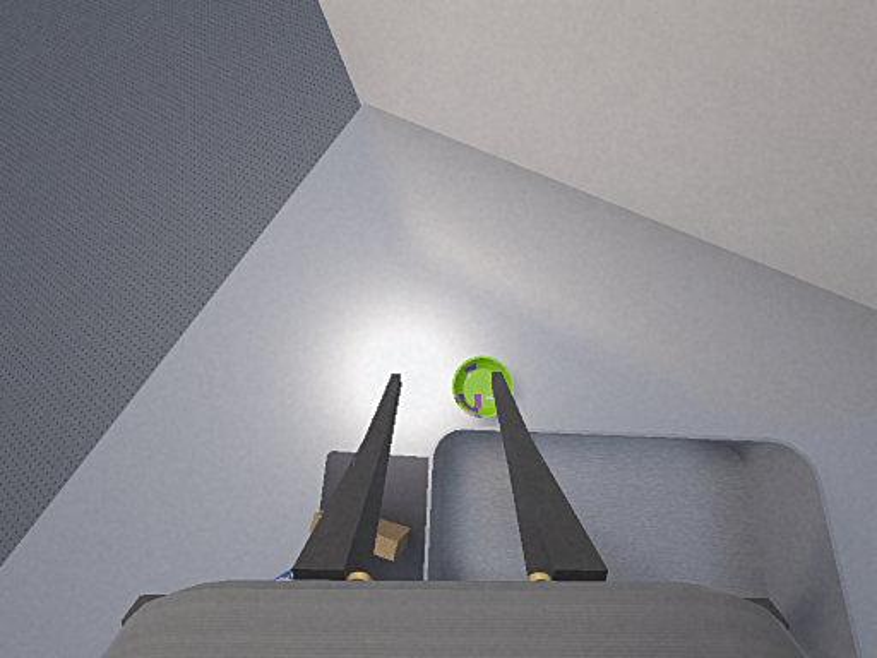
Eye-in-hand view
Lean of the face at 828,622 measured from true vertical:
0°
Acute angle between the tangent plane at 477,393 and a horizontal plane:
1°
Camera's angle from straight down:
19°
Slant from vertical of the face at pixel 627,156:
0°
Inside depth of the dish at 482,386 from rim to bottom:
21 millimeters
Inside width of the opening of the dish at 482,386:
72 millimeters
